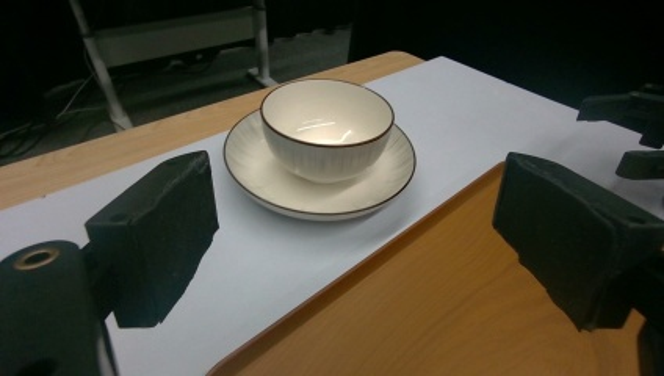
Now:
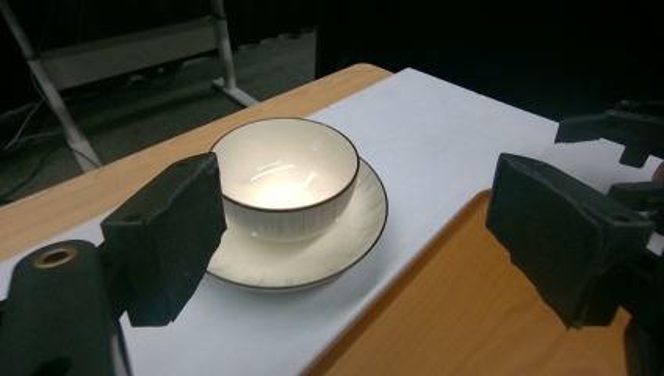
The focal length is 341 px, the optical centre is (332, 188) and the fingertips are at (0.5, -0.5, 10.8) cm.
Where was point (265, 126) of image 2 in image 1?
[311, 85]
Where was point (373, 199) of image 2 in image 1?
[402, 158]
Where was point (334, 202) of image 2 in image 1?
[368, 147]
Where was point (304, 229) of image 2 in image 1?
[342, 170]
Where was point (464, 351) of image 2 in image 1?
[475, 284]
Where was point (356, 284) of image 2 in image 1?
[382, 225]
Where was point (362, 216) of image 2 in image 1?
[391, 172]
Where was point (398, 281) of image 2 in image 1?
[420, 225]
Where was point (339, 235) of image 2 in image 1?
[368, 185]
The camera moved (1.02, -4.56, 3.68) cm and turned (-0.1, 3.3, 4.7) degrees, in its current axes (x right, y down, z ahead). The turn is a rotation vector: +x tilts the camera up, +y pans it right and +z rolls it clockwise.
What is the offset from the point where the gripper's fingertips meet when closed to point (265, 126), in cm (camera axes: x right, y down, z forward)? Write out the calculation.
Match in image 1: (311, 85)
Lens distortion: small
Without the rotation = (311, 85) rotated by (0.1, -3.3, -4.7) degrees = (283, 87)
Shift in y = 87 − 126 = -39 px
Pixels from centre = 87 − 188 = -101 px
Depth = (focal length × move down − pixels from centre × move ahead) ÷ shift = (341 × (-4.56) − (-101) × 3.68) ÷ (-39) = (-1554.96 − (-371.68)) ÷ (-39) = -1183.28 ÷ (-39) = 30.3 cm
Right of the camera = (x − centre x) × depth ÷ focal length = (265 − 332) × 30.3 ÷ 341 = -6.0 cm
Down from the camera = (y − centre y) × depth ÷ focal length = (126 − 188) × 30.3 ÷ 341 = -5.5 cm
From the fingertips = (right, down, depth) − fingertips = (-6.0, -5.5, 30.3) − (0.5, -0.5, 10.8) = (-6.5, -5.0, 19.5) cm
Would the fingertips close on that exact spot? no
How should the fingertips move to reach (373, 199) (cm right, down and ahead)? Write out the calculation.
Match in image 1: (402, 158)
Lens distortion: small
Without the rotation = (402, 158) rotated by (0.1, -3.3, -4.7) degrees = (379, 153)
Shift in y = 153 − 199 = -46 px
Pixels from centre = 153 − 188 = -35 px
Depth = (focal length × move down − pixels from centre × move ahead) ÷ shift = (341 × (-4.56) − (-35) × 3.68) ÷ (-46) = (-1554.96 − (-128.8)) ÷ (-46) = -1426.16 ÷ (-46) = 31.0 cm
Right of the camera = (x − centre x) × depth ÷ focal length = (373 − 332) × 31.0 ÷ 341 = 3.7 cm
Down from the camera = (y − centre y) × depth ÷ focal length = (199 − 188) × 31.0 ÷ 341 = 1.0 cm
From the fingertips = (right, down, depth) − fingertips = (3.7, 1.0, 31.0) − (0.5, -0.5, 10.8) = (3.2, 1.5, 20.2) cm
Would the fingertips close on that exact spot? no
